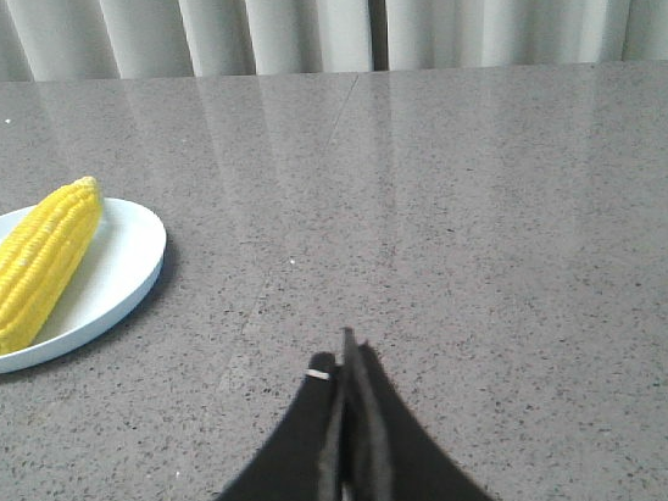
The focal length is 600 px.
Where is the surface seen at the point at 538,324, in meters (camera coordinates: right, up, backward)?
(0.118, -0.043, -0.351)

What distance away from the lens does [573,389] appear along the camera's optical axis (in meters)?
0.310

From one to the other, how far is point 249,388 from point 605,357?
193mm

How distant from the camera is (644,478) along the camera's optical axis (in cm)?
26.7

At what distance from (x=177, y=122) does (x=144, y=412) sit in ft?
1.356

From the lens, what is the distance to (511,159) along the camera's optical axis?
519 mm

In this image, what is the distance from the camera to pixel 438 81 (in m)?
0.693

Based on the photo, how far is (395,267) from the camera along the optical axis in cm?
40.8

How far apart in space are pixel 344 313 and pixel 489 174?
0.669 ft

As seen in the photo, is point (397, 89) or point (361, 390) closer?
point (361, 390)

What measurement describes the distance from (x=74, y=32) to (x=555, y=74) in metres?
0.621

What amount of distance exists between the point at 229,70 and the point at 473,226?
486 mm

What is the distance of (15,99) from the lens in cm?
78.3

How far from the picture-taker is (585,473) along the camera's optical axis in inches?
10.72

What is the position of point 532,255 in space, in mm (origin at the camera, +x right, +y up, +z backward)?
(133, -3, -405)

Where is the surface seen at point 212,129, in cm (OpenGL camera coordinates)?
(-12.9, 12.9, -63.7)

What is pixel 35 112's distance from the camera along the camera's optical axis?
73.0 cm

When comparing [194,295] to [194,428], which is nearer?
[194,428]

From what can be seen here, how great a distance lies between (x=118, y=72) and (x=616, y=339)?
0.722 metres

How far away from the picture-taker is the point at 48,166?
599mm

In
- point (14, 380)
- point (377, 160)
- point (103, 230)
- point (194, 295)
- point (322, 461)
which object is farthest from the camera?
point (377, 160)

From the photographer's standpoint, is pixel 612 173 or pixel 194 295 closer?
pixel 194 295

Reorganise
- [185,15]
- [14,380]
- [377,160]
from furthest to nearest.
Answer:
1. [185,15]
2. [377,160]
3. [14,380]
